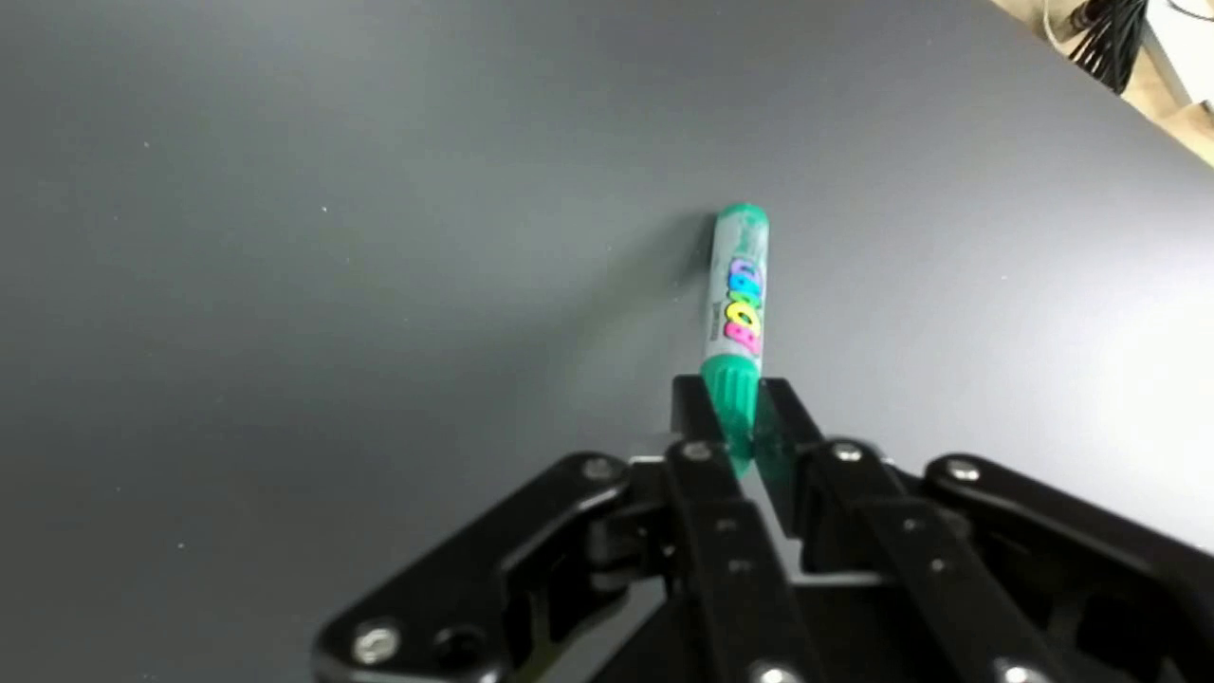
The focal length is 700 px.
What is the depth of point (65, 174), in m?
0.26
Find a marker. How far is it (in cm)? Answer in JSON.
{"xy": [731, 371], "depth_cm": 18.3}
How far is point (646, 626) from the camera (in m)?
0.09
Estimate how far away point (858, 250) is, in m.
0.27
